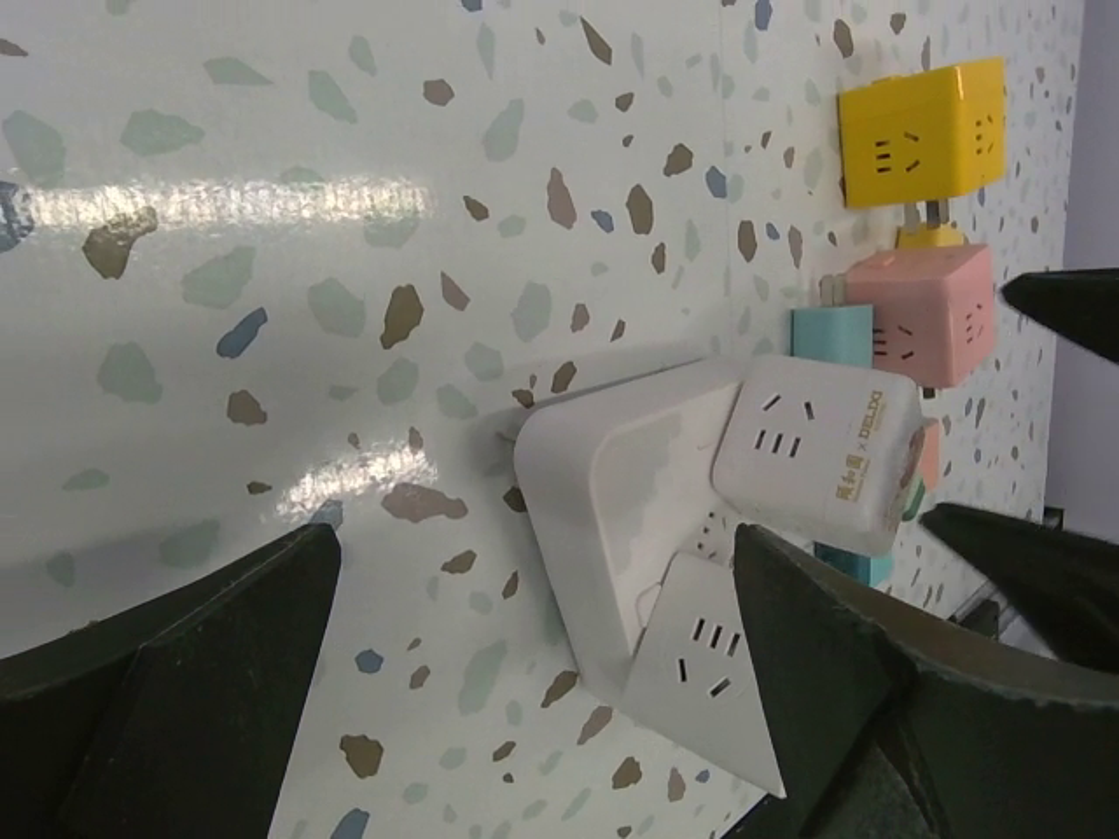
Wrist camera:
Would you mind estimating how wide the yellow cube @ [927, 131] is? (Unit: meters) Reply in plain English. Looks like 0.078 m.
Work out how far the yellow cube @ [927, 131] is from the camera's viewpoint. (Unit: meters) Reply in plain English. Approximately 0.320 m.
